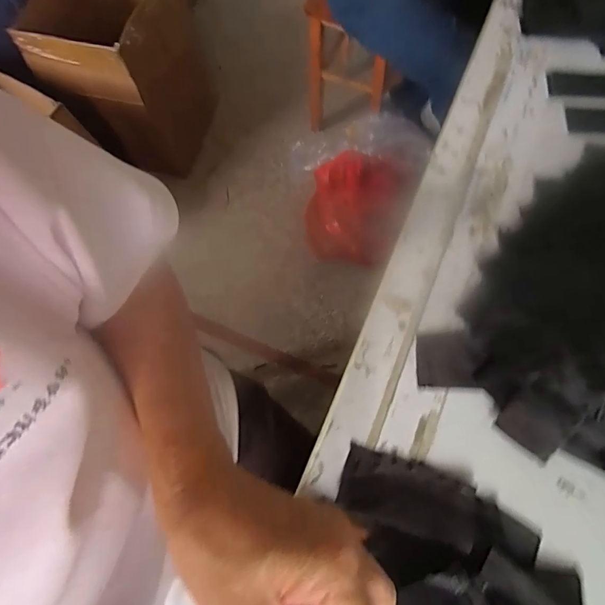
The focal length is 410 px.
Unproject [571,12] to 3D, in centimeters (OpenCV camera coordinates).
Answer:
(37.3, -40.3, 52.7)

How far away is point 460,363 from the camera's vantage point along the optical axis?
39.5cm

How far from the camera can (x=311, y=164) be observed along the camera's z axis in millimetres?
1143

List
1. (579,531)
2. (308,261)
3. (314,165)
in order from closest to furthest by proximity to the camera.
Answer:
1. (579,531)
2. (314,165)
3. (308,261)

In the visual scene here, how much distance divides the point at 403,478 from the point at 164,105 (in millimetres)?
1124

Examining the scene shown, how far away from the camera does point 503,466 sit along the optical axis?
1.193 ft

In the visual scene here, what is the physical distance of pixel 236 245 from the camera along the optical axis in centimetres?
134.4

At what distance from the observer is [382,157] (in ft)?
3.860

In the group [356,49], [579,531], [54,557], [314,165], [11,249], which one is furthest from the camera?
[356,49]

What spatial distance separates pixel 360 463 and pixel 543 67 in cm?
55.4

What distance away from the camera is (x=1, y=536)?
0.539 feet

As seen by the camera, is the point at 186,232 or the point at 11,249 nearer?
the point at 11,249

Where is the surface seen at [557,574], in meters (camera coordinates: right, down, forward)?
(0.212, 0.225, 0.338)

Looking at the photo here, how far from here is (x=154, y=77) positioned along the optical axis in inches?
40.23

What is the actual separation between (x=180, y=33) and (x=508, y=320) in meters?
1.020

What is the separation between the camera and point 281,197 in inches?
54.50

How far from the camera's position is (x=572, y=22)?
1.714ft

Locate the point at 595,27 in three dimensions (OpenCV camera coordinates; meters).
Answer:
(0.399, -0.374, 0.516)

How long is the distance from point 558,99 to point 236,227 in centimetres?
102.1

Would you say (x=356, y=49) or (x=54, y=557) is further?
(x=356, y=49)

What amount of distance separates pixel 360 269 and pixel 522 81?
71.9 cm

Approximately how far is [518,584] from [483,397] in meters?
0.147

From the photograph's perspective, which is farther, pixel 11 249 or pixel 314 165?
pixel 314 165
